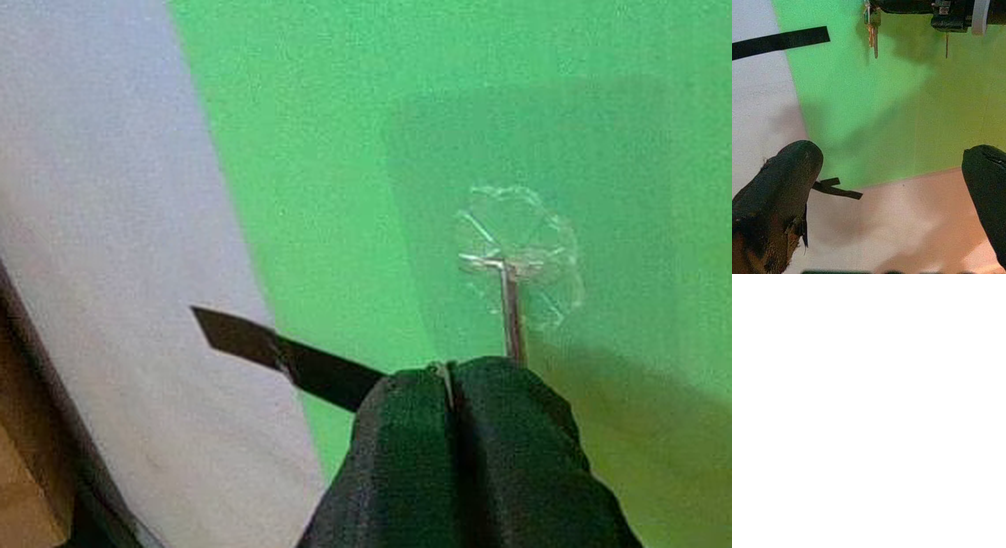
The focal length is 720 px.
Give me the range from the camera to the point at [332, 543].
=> 0.065 m
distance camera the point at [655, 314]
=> 0.099 m
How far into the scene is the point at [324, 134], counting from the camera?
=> 0.144 m
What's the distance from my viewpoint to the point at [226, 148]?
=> 0.184 m
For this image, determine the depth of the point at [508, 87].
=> 0.104 m
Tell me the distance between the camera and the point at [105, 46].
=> 0.221 m
